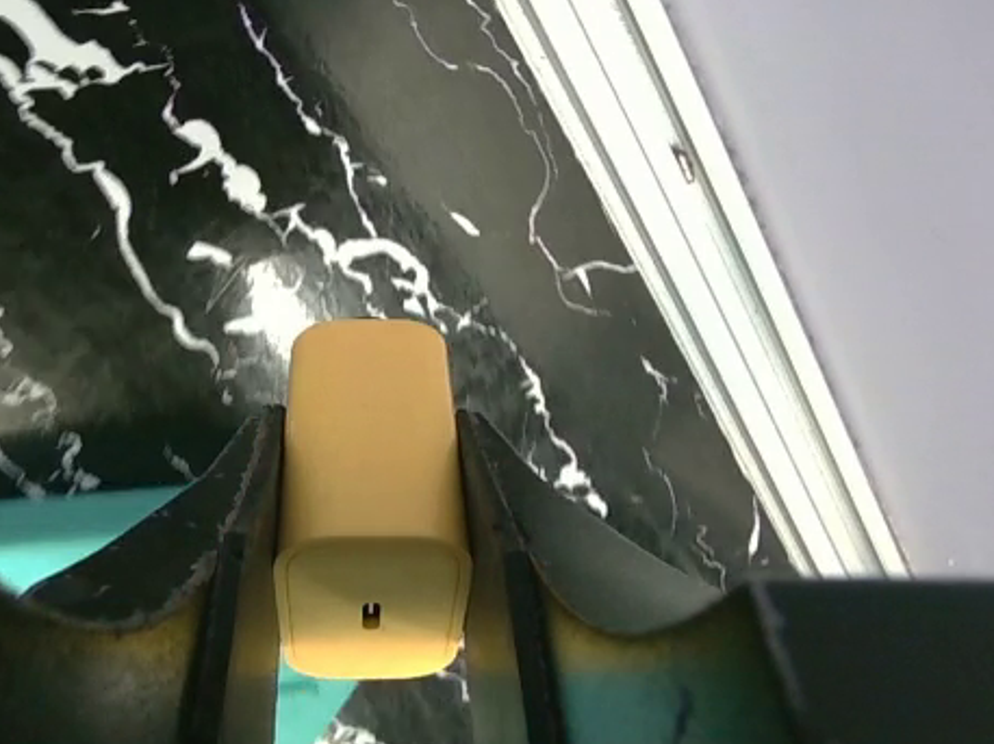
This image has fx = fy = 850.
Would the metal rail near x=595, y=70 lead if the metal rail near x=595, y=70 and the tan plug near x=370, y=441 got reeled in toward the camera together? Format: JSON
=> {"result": "no"}
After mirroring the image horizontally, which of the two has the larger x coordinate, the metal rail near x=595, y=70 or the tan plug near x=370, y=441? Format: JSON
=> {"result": "the tan plug"}
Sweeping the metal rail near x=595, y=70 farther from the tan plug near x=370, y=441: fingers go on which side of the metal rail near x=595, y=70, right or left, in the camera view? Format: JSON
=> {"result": "left"}
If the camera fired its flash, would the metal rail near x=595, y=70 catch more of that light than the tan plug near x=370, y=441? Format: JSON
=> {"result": "no"}
